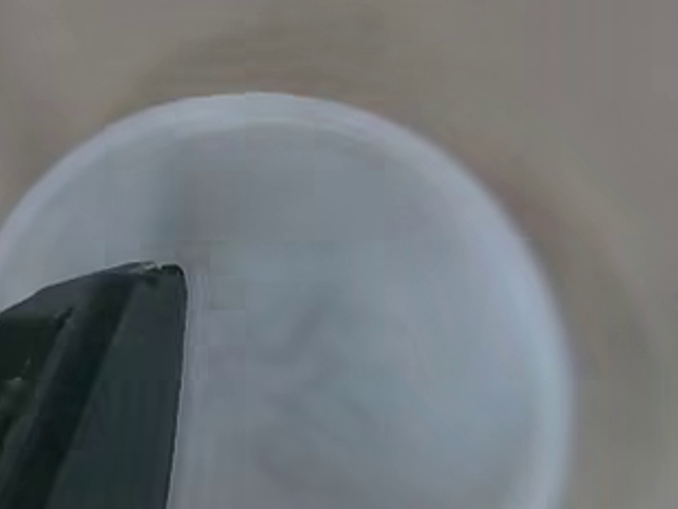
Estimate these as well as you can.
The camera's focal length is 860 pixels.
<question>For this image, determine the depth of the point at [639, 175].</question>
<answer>Approximately 9.4 cm.</answer>
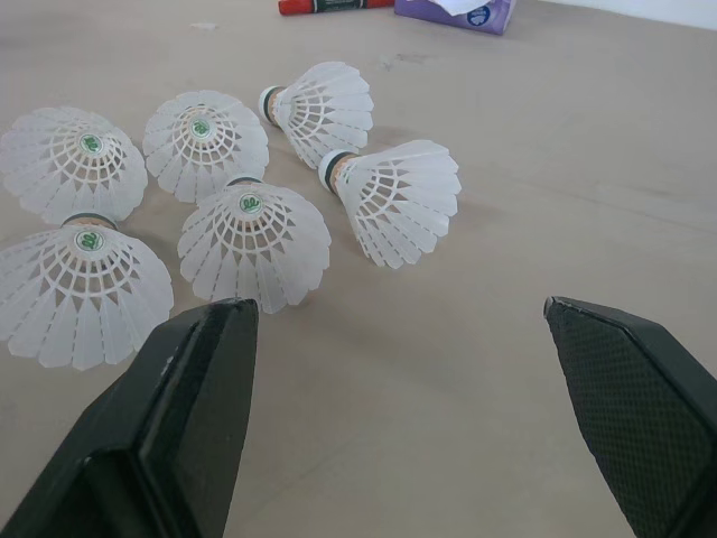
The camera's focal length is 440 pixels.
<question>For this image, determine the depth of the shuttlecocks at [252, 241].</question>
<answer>Approximately 19.6 cm.</answer>
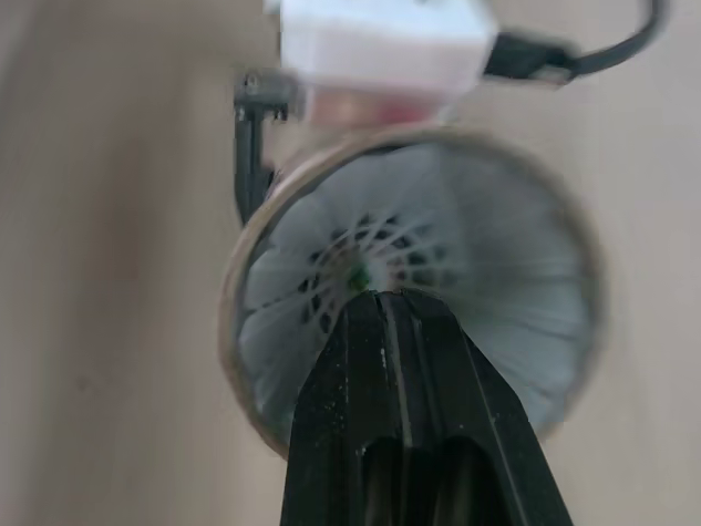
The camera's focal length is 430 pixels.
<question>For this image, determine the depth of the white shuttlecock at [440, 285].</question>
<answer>Approximately 11.6 cm.</answer>
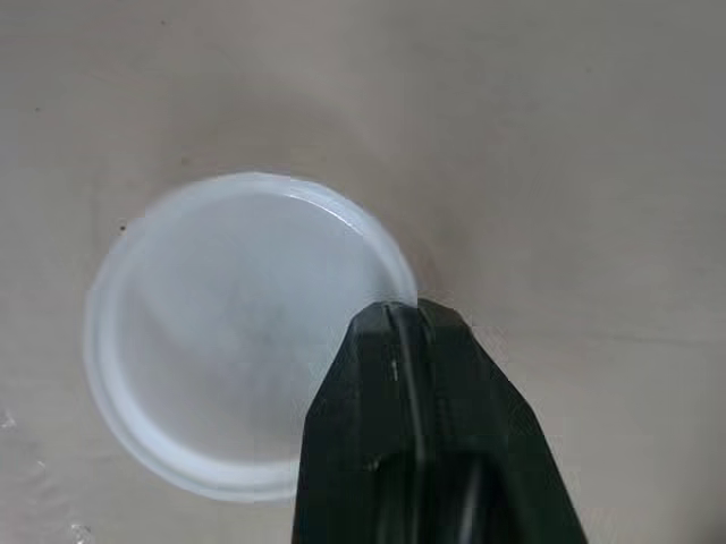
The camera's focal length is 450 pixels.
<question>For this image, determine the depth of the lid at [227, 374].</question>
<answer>Approximately 9.9 cm.</answer>
